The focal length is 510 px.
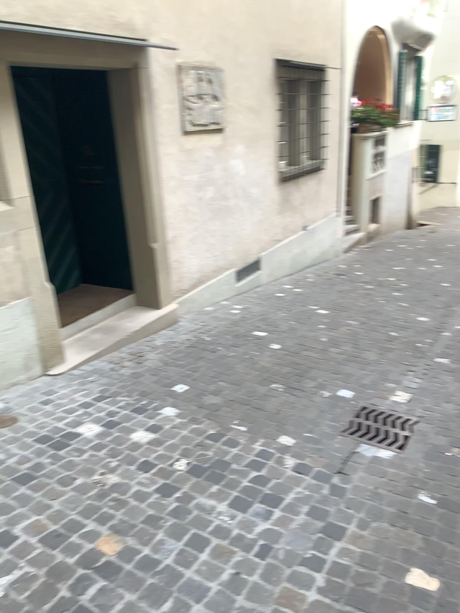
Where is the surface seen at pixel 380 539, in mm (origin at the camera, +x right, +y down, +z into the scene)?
(647, 1018, 2168)

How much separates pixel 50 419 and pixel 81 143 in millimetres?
2643

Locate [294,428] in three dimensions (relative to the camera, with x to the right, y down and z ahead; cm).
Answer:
(40, 79, 311)

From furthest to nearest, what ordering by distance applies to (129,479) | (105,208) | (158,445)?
(105,208) → (158,445) → (129,479)

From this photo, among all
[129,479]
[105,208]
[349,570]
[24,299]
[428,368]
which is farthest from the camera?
[105,208]

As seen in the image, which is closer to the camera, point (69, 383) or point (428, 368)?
point (69, 383)

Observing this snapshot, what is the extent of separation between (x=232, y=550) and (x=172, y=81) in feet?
13.9

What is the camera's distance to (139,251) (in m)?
4.79

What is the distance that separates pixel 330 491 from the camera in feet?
8.22

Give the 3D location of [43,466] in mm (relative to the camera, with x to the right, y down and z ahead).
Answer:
(-950, 855, 2605)

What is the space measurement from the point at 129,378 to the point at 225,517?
1.66m

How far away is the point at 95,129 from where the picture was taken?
4.48 meters

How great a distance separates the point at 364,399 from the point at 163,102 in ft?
10.5

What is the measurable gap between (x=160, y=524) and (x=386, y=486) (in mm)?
1132

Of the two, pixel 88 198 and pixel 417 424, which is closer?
pixel 417 424

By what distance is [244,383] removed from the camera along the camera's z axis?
373 cm

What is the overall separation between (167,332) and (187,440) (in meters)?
1.89

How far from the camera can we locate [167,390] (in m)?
3.56

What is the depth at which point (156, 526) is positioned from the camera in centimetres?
219

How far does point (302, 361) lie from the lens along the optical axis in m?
4.18

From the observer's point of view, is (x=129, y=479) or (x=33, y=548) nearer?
(x=33, y=548)

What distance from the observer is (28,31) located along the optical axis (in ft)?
11.1

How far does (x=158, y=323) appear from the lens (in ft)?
16.2
